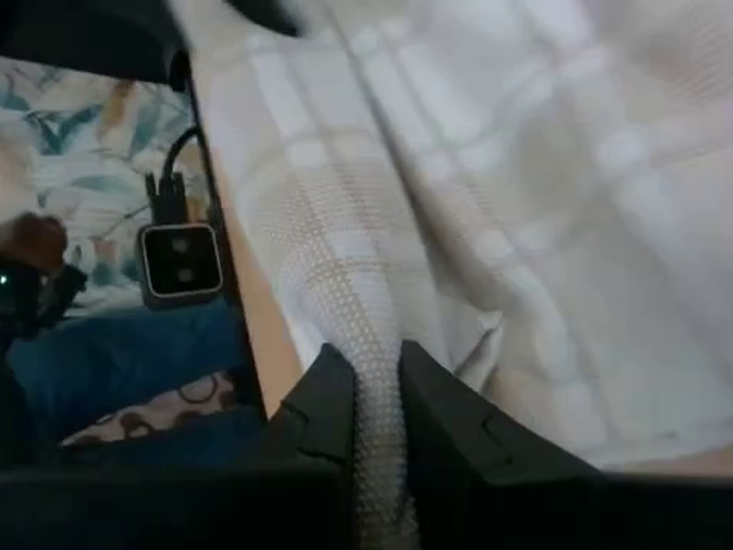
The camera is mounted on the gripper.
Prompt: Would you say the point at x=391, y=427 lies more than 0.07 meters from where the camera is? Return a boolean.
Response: true

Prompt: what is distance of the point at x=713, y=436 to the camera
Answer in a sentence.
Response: The point at x=713, y=436 has a depth from the camera of 0.113 meters.

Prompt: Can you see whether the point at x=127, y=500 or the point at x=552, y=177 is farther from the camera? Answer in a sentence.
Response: Between the point at x=127, y=500 and the point at x=552, y=177, the one lying at greater depth is the point at x=552, y=177.

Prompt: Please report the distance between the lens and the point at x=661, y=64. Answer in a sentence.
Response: The point at x=661, y=64 sits 0.117 meters from the camera.

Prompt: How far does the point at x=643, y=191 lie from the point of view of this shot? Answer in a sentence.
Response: From the lens, the point at x=643, y=191 is about 0.119 meters away.

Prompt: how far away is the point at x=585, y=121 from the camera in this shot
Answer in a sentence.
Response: As far as I can tell, the point at x=585, y=121 is 0.130 meters from the camera.

